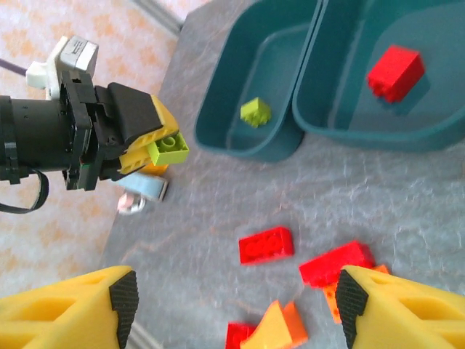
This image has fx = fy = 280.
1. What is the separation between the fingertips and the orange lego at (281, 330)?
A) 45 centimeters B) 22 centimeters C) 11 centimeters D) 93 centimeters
B
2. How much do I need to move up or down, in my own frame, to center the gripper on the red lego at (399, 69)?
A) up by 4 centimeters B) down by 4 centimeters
A
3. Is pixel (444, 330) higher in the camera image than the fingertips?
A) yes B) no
B
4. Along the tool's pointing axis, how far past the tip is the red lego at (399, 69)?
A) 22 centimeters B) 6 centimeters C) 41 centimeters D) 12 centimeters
A
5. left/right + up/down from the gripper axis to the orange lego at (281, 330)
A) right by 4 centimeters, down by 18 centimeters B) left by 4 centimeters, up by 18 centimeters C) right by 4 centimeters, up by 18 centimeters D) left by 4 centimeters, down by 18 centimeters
A
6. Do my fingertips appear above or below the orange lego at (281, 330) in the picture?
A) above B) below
A
